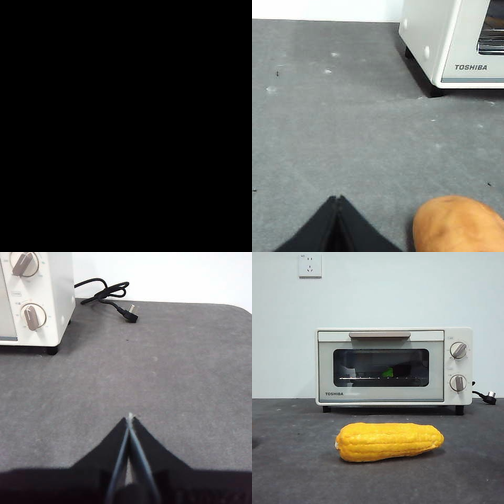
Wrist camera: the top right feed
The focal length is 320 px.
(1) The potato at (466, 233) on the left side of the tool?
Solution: nope
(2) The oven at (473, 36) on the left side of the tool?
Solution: nope
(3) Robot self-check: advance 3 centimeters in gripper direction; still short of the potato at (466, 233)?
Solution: yep
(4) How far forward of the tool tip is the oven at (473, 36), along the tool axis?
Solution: 29.0 centimeters
